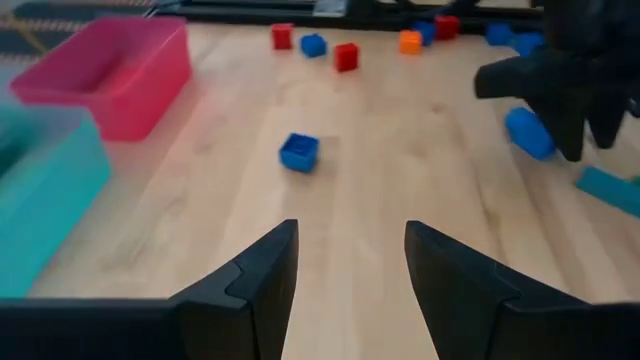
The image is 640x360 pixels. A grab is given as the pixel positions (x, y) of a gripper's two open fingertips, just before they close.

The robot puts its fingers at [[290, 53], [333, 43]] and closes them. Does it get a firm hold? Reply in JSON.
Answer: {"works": true}

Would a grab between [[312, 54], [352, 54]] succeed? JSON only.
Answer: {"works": false, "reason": "finger_hits_object"}

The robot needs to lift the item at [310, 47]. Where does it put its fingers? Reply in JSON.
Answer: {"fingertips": [[293, 49], [332, 48]]}

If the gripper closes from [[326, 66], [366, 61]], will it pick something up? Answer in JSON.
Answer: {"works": true}

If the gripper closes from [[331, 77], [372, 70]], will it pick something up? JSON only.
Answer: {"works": false, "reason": "misses"}

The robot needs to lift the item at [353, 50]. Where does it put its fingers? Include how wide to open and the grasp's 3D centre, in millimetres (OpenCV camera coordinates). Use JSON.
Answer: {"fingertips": [[323, 67], [366, 58]], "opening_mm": 68, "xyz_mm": [32, -174, 466]}

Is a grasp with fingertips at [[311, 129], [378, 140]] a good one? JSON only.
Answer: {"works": false, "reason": "misses"}

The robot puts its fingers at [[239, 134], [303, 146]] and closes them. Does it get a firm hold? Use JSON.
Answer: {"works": false, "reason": "finger_hits_object"}

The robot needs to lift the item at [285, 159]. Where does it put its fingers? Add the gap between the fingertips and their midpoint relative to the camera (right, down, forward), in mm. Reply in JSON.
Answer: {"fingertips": [[269, 146], [338, 156]], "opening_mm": 77, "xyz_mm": [-20, -34, 347]}

